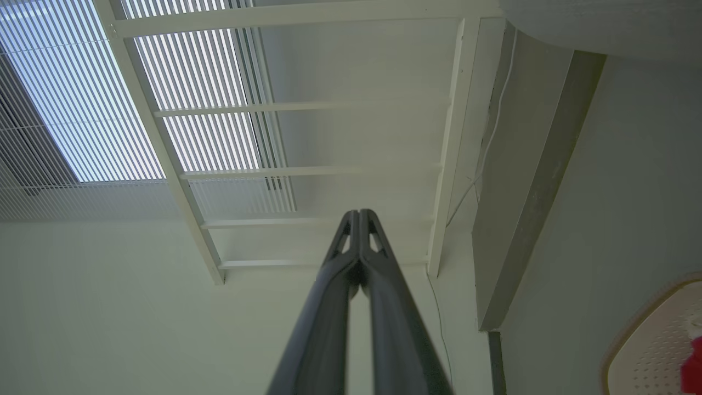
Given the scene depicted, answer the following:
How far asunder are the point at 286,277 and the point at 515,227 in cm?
82.2

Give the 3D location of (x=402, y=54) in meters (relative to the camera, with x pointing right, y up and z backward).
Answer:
(0.157, 0.442, -0.823)

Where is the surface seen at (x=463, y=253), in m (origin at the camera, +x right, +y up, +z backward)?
(0.438, -0.225, -1.049)

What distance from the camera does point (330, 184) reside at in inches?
42.59

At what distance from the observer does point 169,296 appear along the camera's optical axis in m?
1.068

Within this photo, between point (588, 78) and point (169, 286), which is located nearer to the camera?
point (588, 78)

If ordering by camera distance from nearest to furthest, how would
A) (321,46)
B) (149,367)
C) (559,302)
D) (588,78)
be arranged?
1. (588,78)
2. (559,302)
3. (321,46)
4. (149,367)

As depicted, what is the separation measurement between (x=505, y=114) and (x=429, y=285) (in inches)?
25.50

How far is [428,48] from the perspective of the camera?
821mm

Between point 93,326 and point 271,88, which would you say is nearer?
point 271,88

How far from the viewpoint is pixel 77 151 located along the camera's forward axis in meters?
1.071

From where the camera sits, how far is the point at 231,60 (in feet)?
2.389

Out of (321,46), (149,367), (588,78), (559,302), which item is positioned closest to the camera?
(588,78)

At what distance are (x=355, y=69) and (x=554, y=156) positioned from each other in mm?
601

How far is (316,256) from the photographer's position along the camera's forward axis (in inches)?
42.12

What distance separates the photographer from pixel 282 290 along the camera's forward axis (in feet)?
3.451

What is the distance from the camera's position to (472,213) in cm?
105.0

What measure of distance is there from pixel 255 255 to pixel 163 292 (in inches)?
16.51

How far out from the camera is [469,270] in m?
1.035

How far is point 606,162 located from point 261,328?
1140mm

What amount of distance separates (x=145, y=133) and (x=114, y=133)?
13.2 cm

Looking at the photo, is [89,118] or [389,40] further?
[89,118]

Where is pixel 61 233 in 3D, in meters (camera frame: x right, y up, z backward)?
(-1.371, -0.174, -1.188)
